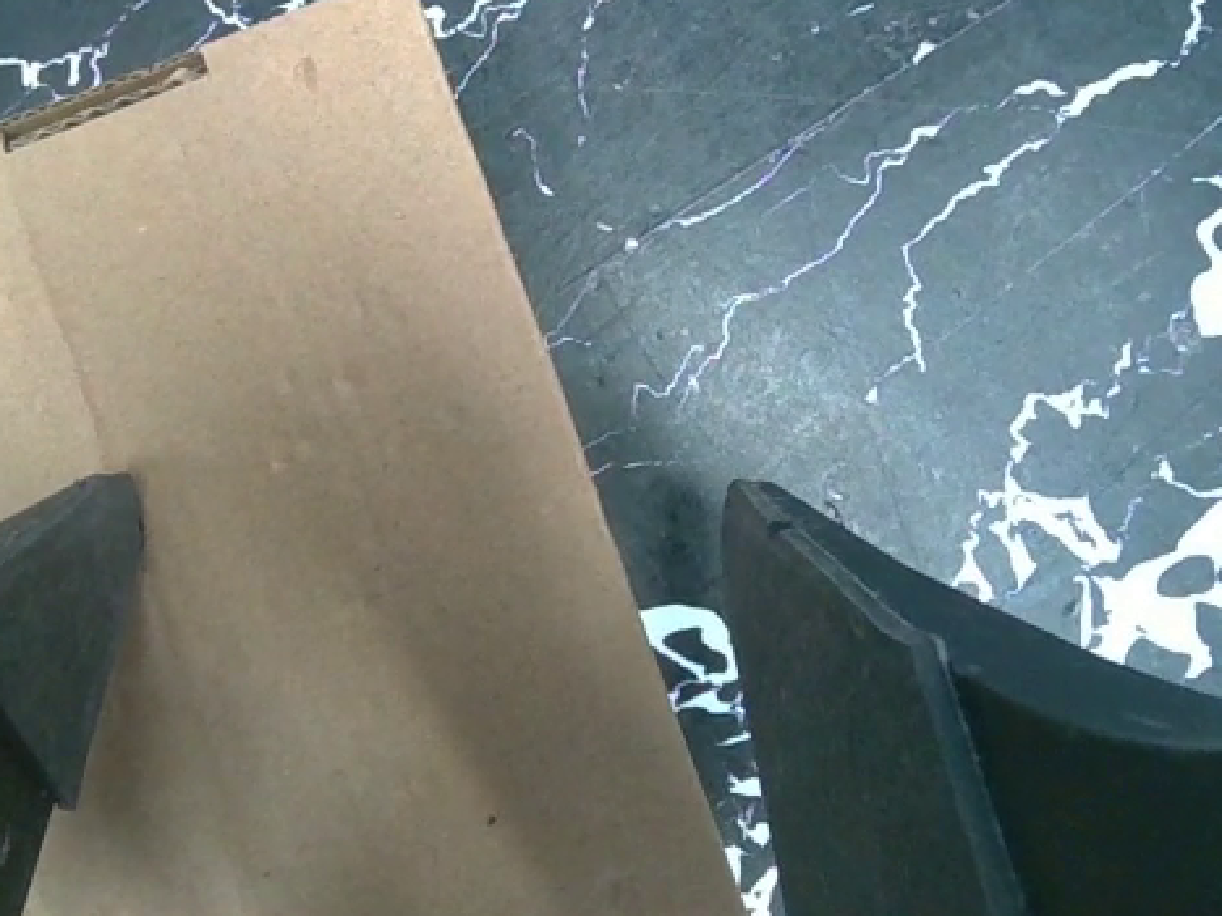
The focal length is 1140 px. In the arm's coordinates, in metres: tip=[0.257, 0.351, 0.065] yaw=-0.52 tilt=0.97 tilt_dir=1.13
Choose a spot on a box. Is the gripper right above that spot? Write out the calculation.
Box: pixel (338, 412)
Where the gripper would land: (421, 504)
Gap right in the image ≈ -0.010 m
Gap up in the image ≈ 0.013 m
Image right, in the arm's axes = (cos(yaw), sin(yaw)) = (cos(-0.52), sin(-0.52)) = (0.868, -0.497)
Image up, in the arm's axes = (-sin(yaw), cos(yaw)) = (0.497, 0.868)
Move = gap right · image right + gap up · image up = -0.010 · (0.868, -0.497) + 0.013 · (0.497, 0.868) = (-0.002, 0.016) m
Goal = tip + move = (0.257, 0.351) + (-0.002, 0.016) = (0.255, 0.367) m
Distance to move = √((-0.002)² + 0.016²) = 0.016 m
Lined up (within 0.02 m)? 0.016 < 0.02, so yes
